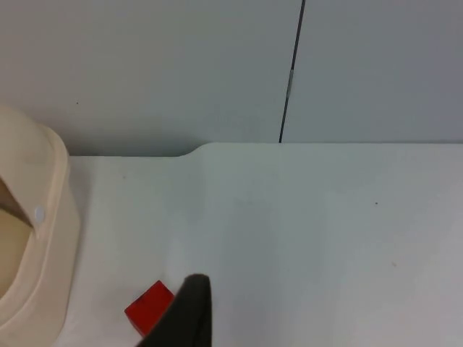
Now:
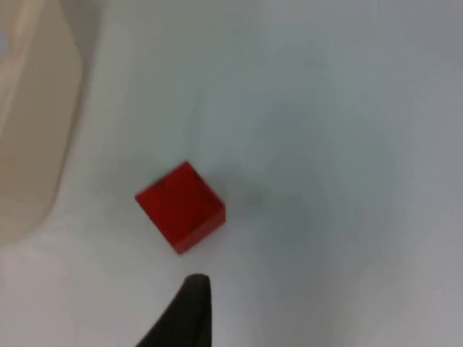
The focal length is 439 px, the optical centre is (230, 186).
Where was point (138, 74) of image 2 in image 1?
[120, 224]
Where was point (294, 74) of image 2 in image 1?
[229, 212]
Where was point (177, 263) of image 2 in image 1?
out of view
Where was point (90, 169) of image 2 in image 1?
[89, 296]
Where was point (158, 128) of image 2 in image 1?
[136, 260]
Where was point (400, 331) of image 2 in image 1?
out of view
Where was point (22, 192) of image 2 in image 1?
[47, 315]
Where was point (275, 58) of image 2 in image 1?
[215, 202]
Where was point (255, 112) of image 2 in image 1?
[204, 241]
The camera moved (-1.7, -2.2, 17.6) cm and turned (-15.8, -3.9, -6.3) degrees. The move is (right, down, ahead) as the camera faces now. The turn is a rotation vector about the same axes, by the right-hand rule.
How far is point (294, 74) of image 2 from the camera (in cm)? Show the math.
In image 1: (229, 212)
Lens distortion: small
Without the rotation = (229, 212) rotated by (15.8, 3.9, 6.3) degrees = (263, 91)
Parallax in x = 263 − 294 = -31 px
Pixels from centre = 263 − 230 = 33 px
Depth = (focal length × move right − pixels from centre × move ahead) ÷ parallax = (439 × (-1.7) − 33 × 17.6) ÷ (-31) = (-746.3 − 580.8) ÷ (-31) = -1327.1 ÷ (-31) = 42.8 cm
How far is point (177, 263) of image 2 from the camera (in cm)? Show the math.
In image 1: out of view, so can't triangulate
Estimated depth ≈ 35.4 cm
